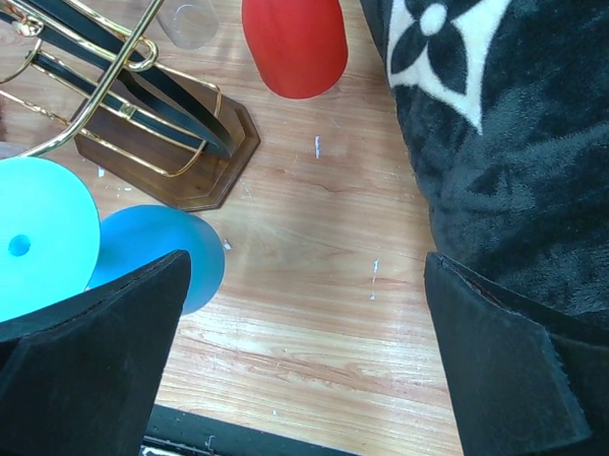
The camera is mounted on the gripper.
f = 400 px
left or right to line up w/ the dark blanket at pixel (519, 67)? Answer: Right, judging by the image.
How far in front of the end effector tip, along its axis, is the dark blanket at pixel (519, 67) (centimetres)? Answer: I'd say 10.2 cm.
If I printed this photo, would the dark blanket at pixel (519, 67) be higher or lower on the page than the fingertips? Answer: The dark blanket at pixel (519, 67) is higher in the photo.
